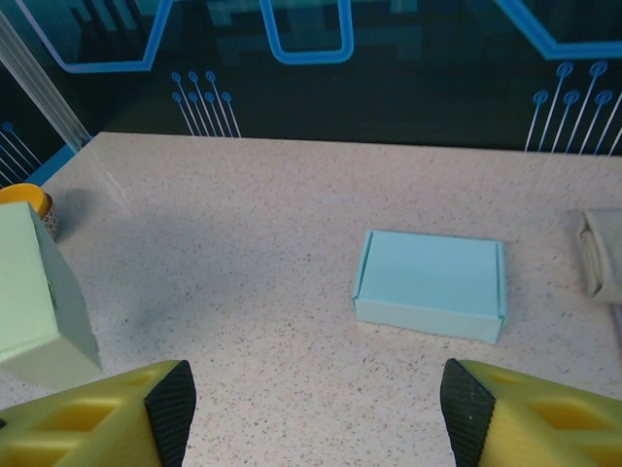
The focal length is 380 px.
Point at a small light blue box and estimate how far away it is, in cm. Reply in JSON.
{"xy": [432, 284], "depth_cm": 40.7}
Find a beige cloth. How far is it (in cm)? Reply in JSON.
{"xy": [599, 233], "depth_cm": 39.3}
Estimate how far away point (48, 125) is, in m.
0.830
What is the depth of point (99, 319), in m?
0.508
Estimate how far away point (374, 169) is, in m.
0.611
